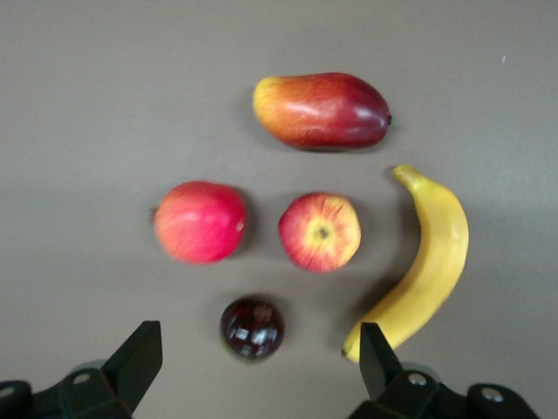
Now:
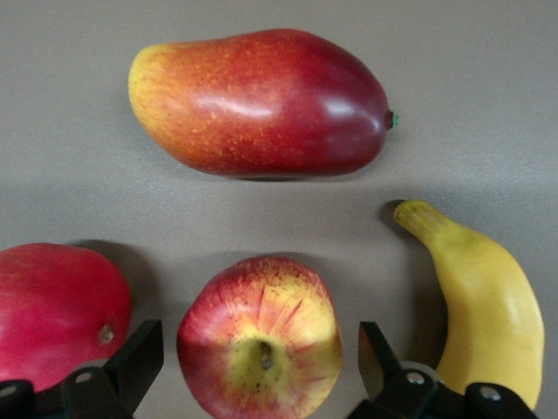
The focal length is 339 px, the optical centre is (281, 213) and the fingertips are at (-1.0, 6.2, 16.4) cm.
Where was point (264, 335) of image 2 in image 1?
[323, 222]
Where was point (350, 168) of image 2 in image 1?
[368, 144]
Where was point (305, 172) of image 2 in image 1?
[345, 146]
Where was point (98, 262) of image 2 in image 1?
[230, 191]
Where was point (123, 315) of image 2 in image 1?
[243, 220]
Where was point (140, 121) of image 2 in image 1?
[259, 118]
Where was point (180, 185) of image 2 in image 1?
[274, 153]
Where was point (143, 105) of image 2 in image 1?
[264, 109]
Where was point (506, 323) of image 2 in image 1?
[448, 230]
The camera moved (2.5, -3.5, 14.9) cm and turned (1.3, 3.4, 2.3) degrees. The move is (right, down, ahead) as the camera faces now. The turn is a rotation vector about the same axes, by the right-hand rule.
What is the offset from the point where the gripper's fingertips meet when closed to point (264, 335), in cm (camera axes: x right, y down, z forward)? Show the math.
Match in image 1: (323, 222)
Lens distortion: small
With the camera's turn undone = (323, 222) rotated by (-1.3, -3.4, -2.3) degrees = (303, 228)
Shift in y = 228 - 335 = -107 px
Pixels from centre = 228 - 213 = 15 px
Depth = (focal length * move down - pixels from centre * move ahead) / shift = (339 * (-3.5) - 15 * 14.9) / (-107) = (-1186.5 - 223.5) / (-107) = -1410 / (-107) = 13.2 cm
Right of the camera = (x - centre x) * depth / focal length = (264 - 281) * 13.2 / 339 = -0.7 cm
Down from the camera = (y - centre y) * depth / focal length = (335 - 213) * 13.2 / 339 = 4.8 cm
Offset = (right, down, depth) - fingertips = (-0.7, 4.8, 13.2) - (-1.0, 6.2, 16.4) = (0.3, -1.4, -3.2) cm
Between the fingers? maybe
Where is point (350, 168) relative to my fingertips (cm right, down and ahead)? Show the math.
Match in image 1: (368, 144)
Lens distortion: small, but the parallax is too slight for a reliable depth
Estimated depth ≈ 15.5 cm
Right of the camera = (x - centre x) * depth / focal length = (350 - 281) * 15.5 / 339 = 3.2 cm
Down from the camera = (y - centre y) * depth / focal length = (168 - 213) * 15.5 / 339 = -2.1 cm
Offset = (right, down, depth) - fingertips = (3.2, -2.1, 15.5) - (-1.0, 6.2, 16.4) = (4.2, -8.3, -0.9) cm
Between the fingers? no
